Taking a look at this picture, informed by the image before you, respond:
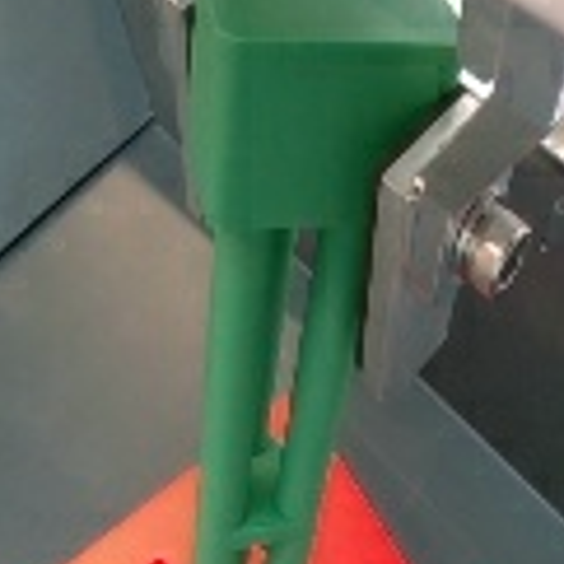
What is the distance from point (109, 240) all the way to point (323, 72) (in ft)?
1.53

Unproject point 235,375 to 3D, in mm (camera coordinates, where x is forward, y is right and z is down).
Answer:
(145, -9, 14)

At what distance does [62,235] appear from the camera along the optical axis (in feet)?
1.84

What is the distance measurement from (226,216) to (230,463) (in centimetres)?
5.0

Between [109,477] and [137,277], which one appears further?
[137,277]

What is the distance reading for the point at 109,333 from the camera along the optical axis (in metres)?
0.52

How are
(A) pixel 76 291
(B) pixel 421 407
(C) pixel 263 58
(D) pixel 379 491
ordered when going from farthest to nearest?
(A) pixel 76 291 → (B) pixel 421 407 → (D) pixel 379 491 → (C) pixel 263 58

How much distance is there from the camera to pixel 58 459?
18.59 inches

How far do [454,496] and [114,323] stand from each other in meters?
0.25

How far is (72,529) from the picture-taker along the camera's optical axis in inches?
17.72

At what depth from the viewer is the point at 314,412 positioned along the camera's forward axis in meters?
0.15

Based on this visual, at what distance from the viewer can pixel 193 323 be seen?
52.6cm

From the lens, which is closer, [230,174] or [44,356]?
[230,174]

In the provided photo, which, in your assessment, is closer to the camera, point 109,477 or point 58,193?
point 109,477

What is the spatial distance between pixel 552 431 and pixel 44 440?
329 millimetres

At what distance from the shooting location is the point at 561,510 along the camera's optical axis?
46.0 centimetres

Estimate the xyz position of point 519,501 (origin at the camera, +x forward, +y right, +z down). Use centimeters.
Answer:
(46.5, 15.5, 10.7)

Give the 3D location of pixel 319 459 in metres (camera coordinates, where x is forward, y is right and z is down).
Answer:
(0.158, 0.008, 0.029)

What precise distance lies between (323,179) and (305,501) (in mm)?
66

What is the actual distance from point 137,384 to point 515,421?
253 mm

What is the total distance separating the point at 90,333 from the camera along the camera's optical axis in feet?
1.71

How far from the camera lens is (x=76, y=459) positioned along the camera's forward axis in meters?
0.47

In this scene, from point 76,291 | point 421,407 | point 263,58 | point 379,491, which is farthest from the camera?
point 76,291
